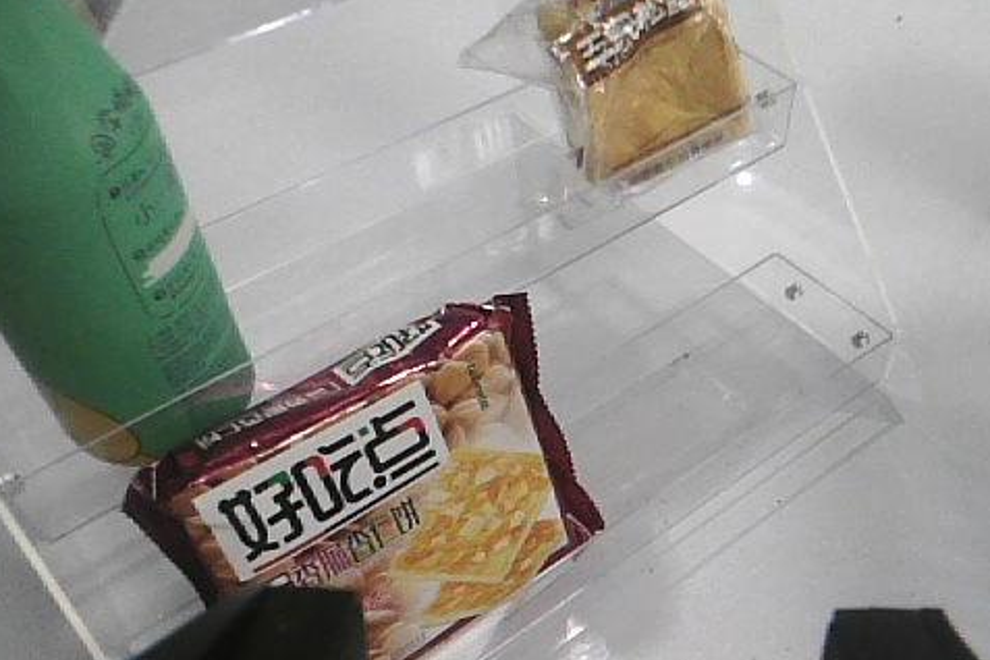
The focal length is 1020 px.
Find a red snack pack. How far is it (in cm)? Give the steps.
Position in the image: (405, 478)
Edge pixels: (210, 601), (550, 415)
Span in the image = √((550 - 210)² + (601 - 415)²) = 388 px
True span ≈ 13.3 cm
Distance = focal length · true span / span in the image = 1020 · 13.3 / 388 = 35.0 cm
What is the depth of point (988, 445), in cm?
47.2
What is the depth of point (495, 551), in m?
0.39
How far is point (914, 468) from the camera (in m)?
0.46
